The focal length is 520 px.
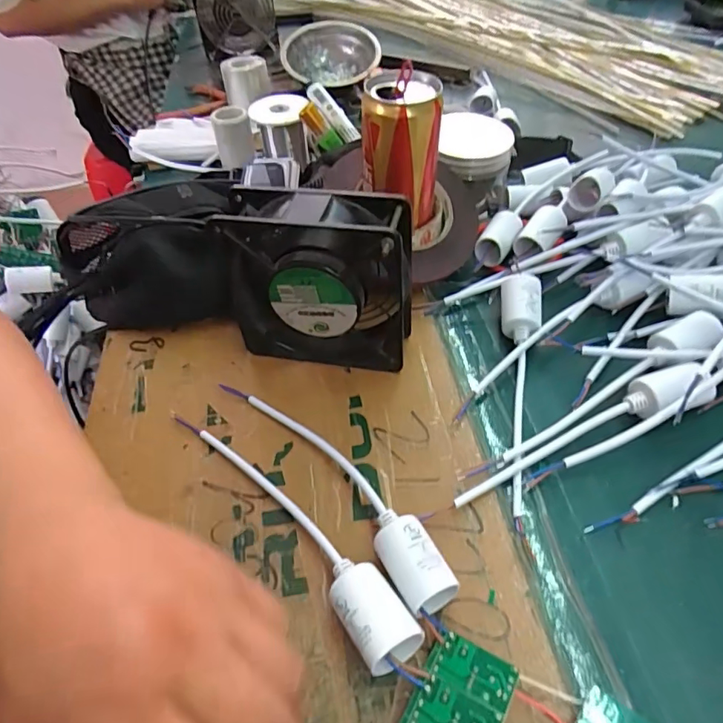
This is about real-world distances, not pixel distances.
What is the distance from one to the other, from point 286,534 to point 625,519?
194mm

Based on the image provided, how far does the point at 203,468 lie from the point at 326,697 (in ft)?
0.500

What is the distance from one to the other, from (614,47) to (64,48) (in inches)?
40.31

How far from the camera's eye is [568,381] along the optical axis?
35.9 centimetres

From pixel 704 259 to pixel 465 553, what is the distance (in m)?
0.302

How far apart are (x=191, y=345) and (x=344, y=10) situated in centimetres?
89.5

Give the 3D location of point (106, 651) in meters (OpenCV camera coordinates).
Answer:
(-0.081, 0.092, 0.166)

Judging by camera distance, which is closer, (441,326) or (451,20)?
(441,326)

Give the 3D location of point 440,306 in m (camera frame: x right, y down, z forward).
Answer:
(0.063, -0.044, 0.416)

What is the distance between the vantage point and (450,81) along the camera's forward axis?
0.733 meters

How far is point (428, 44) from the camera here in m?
0.834

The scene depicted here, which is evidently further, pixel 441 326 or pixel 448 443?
pixel 441 326

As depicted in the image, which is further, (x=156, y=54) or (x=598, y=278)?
(x=156, y=54)

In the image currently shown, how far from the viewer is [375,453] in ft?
1.089

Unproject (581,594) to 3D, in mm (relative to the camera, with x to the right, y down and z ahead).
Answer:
(115, 122, 272)

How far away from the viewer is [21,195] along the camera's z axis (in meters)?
0.670

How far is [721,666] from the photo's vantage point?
0.811 ft

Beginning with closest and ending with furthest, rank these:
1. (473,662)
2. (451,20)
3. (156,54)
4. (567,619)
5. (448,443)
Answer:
(473,662)
(567,619)
(448,443)
(451,20)
(156,54)

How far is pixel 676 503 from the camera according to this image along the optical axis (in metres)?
0.299

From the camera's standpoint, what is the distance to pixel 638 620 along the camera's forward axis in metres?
0.263

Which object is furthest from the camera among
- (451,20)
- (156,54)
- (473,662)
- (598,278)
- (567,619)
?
(156,54)

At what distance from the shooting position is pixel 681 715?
0.236 metres

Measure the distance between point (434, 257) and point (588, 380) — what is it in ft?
0.492
